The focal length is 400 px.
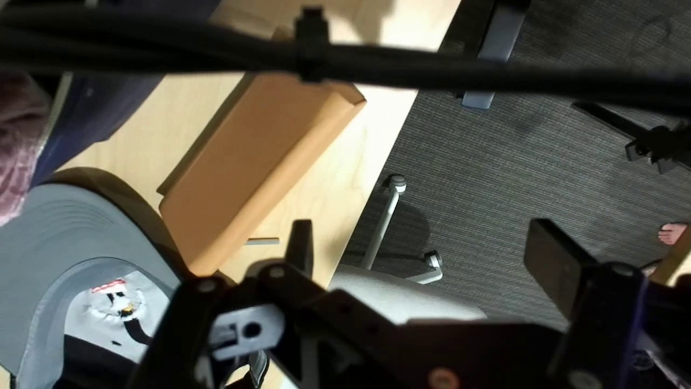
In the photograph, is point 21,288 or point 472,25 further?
point 472,25

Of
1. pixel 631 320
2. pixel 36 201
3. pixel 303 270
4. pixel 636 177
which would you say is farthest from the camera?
pixel 636 177

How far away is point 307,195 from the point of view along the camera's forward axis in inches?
12.96

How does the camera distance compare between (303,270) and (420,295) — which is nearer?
(303,270)

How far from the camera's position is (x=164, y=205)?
29.6 cm

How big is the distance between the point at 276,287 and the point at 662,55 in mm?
1406

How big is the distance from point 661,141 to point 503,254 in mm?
1105

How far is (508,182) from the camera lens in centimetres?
127.8

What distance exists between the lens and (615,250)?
1.47m

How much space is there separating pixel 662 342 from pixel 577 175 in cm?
134.9

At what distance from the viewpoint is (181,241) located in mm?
277

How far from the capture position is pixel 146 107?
11.01 inches

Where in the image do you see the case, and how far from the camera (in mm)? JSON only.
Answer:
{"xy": [253, 167], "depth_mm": 252}

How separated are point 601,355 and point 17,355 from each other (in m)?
0.44

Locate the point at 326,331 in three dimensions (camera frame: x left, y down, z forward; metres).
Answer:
(0.005, 0.030, 0.087)

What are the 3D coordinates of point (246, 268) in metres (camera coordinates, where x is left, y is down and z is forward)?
(0.089, 0.065, 0.350)

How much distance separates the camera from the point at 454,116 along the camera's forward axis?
1141mm

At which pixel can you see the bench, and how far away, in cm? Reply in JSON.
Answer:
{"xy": [329, 189], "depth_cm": 32.8}

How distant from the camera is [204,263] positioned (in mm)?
267
